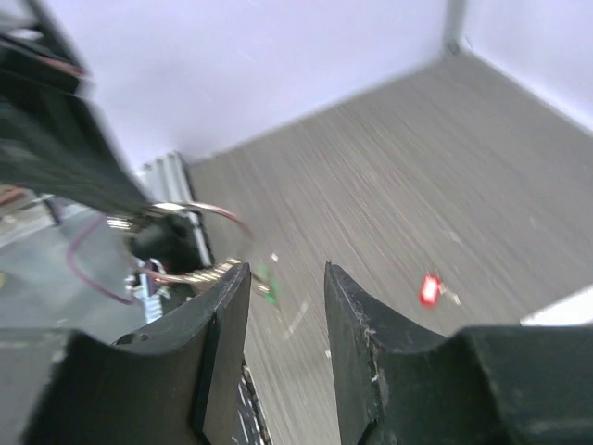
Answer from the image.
Q: For this image, determine the depth of the spot at pixel x=16, y=312. Give it in cm. A rough figure will do. Format: JSON
A: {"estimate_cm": 68}
Q: Measured from the camera, is the spot at pixel x=96, y=349 farther than the spot at pixel x=444, y=238? Format: JSON
A: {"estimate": false}
Q: For this image, is the spot at pixel x=346, y=336 less than 4 cm away from the camera? Format: JSON
A: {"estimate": false}
Q: Between the spot at pixel x=254, y=398 and the spot at pixel x=444, y=238, what's the distance (cm)? A rough figure will do. Format: JSON
A: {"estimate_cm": 38}
Q: Between the spot at pixel x=501, y=192 and the spot at pixel x=254, y=398, which is at greater depth? Format: JSON
A: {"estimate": "spot at pixel x=501, y=192"}
Q: Compute the depth of the spot at pixel x=83, y=34 in camera coordinates. Give it in cm. A rough figure will do. Format: JSON
A: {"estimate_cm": 62}
